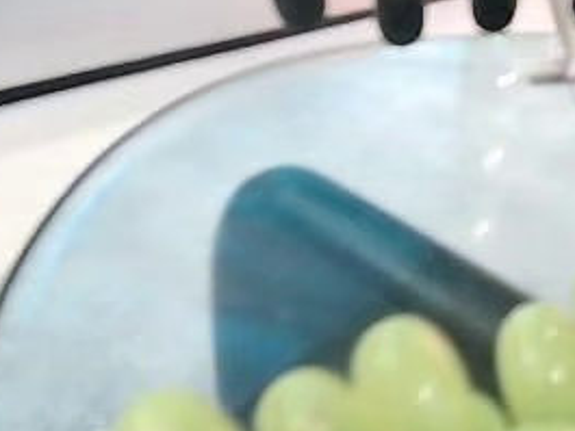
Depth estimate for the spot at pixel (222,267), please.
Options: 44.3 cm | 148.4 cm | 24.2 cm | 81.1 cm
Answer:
24.2 cm
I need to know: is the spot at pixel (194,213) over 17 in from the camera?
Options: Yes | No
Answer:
No
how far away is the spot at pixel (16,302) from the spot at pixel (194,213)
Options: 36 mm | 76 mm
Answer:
76 mm
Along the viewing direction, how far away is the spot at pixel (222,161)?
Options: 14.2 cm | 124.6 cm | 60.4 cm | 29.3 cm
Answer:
29.3 cm
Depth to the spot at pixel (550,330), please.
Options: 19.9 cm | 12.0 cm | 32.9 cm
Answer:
12.0 cm
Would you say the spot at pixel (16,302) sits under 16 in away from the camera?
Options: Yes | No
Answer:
Yes
